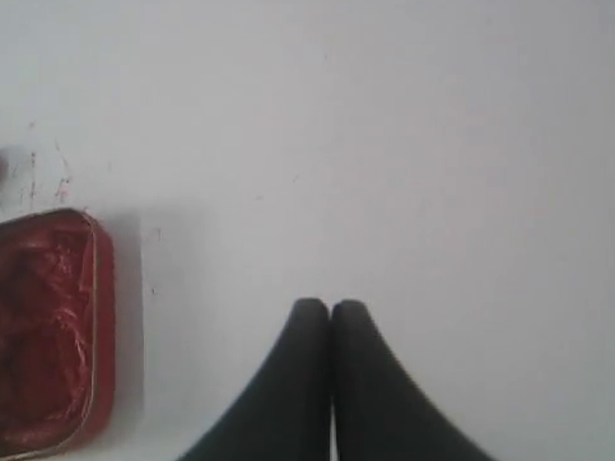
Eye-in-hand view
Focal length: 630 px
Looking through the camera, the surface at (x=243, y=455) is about 0.08m away.
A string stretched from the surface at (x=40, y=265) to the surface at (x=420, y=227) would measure 0.22m.
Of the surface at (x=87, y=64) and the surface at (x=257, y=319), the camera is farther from the surface at (x=87, y=64).
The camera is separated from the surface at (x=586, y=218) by 0.34m.
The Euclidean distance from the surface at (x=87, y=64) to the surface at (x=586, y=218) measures 0.35m.
